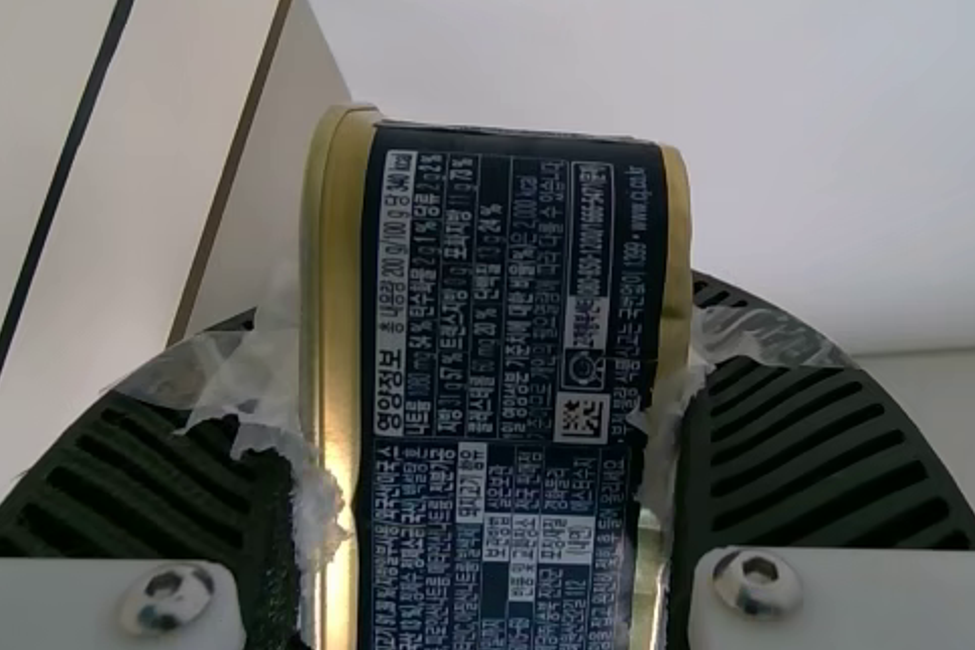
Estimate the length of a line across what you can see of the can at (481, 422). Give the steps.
Real size ≈ 4.1 cm
Opposite edges: (303, 422), (628, 422)
Size in the image = 628 − 303 = 325 px
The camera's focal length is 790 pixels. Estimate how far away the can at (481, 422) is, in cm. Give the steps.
Depth = focal length × real size ÷ size in the image = 790 × 4.1 ÷ 325 = 10.0 cm
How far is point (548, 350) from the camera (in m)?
0.099
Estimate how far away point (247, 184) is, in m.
0.908
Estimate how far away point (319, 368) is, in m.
0.098
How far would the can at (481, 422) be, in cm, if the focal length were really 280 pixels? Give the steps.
Depth = focal length × real size ÷ size in the image = 280 × 4.1 ÷ 325 = 3.5 cm
